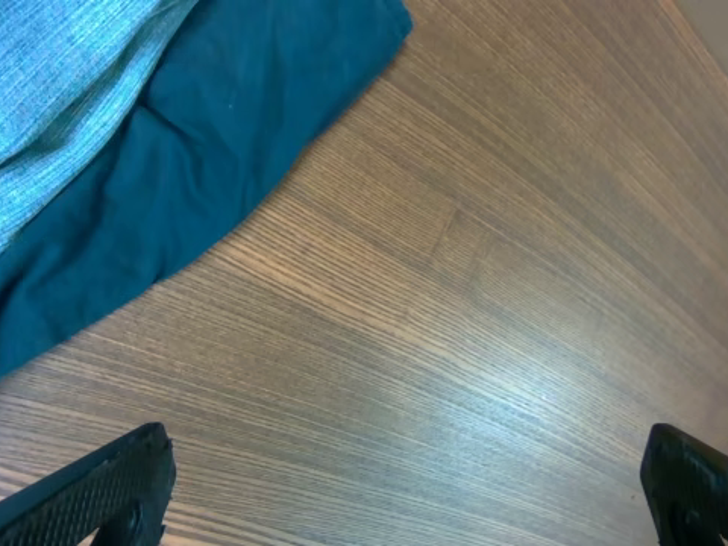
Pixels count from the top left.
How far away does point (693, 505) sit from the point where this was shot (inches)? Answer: 2.9in.
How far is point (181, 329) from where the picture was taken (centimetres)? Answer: 25.5cm.
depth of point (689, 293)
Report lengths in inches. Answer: 17.1in.
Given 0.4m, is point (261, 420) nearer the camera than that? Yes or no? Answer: Yes.
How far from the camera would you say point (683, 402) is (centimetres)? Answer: 43.8cm.
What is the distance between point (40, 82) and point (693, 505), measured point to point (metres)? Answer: 0.238m.
